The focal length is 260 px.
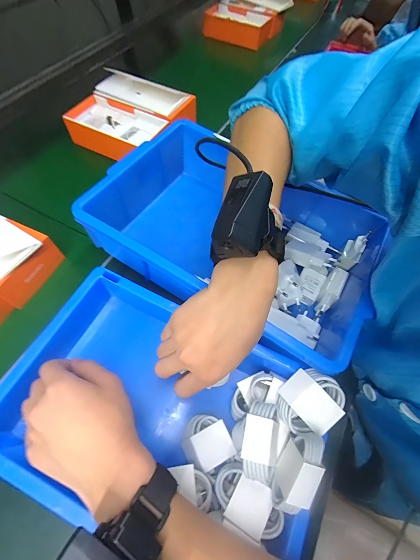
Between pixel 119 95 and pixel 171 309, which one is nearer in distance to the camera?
pixel 171 309

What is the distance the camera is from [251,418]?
0.243 metres

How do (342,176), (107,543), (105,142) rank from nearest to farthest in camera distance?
(107,543)
(342,176)
(105,142)

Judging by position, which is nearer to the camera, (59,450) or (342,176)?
(59,450)

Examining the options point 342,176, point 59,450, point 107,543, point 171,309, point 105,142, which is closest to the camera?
point 107,543

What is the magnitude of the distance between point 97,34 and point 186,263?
150.5 cm

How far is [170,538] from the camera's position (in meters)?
0.183

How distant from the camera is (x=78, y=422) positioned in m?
0.213

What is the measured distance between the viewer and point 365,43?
2.276ft

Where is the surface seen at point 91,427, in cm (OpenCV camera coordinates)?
(-9.5, 11.9, 21.2)

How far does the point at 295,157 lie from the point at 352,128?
63mm

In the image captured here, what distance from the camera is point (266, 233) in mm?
204

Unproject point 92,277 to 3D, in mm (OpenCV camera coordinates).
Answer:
(-141, -3, 317)

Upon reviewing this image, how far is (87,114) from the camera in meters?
0.543

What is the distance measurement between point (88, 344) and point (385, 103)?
0.380 meters

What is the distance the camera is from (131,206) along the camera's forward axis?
0.413 m

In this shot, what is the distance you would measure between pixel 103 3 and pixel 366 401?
1.797 m

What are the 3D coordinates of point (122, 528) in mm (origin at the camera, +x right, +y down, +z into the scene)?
(-54, 153, 163)

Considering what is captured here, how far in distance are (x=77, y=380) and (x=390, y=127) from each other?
0.314 m

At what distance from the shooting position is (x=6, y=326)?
1.431 ft

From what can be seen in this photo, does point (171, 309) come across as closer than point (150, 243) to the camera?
Yes

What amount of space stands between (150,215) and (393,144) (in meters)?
0.355

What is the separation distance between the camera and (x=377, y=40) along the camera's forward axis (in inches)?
30.00
